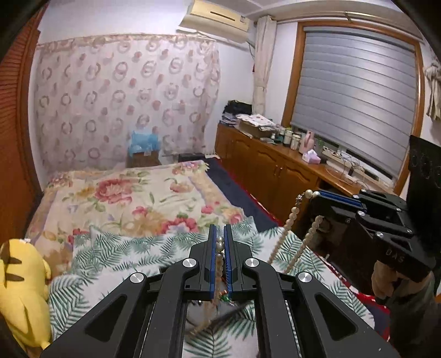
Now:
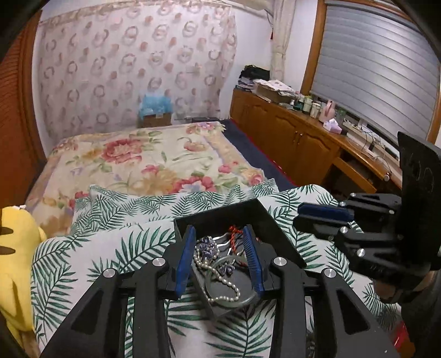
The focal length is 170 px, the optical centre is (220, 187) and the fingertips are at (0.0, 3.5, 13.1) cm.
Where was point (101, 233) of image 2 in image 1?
[105, 271]
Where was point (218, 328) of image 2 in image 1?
[192, 339]
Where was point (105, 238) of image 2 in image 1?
[110, 276]
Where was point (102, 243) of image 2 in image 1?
[108, 280]
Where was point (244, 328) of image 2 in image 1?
[211, 340]
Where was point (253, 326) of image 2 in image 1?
[218, 339]
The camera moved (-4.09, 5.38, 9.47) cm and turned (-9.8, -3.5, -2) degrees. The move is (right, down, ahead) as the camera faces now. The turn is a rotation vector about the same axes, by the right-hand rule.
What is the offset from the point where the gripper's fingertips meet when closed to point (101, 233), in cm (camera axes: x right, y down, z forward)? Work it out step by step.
In image 1: (105, 271)
Lens distortion: too large to triangulate
Depth by eye ≈ 21.3 cm
Right of the camera ≈ -18.9 cm
Down from the camera ≈ 7.4 cm
From the fingertips = (right, down, depth) − fingertips = (-18.9, 7.4, 21.3) − (0.0, 3.5, 13.1) = (-18.9, 3.9, 8.2) cm
If I closed now, would that point be between the fingertips? no
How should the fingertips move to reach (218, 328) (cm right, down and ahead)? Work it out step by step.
In image 1: (192, 339)
Lens distortion: too large to triangulate
Depth by eye ≈ 15.3 cm
Right of the camera ≈ -0.2 cm
Down from the camera ≈ 17.1 cm
From the fingertips = (right, down, depth) − fingertips = (-0.2, 17.1, 15.3) − (0.0, 3.5, 13.1) = (-0.2, 13.6, 2.2) cm
If I closed now, would that point be between the fingertips? no
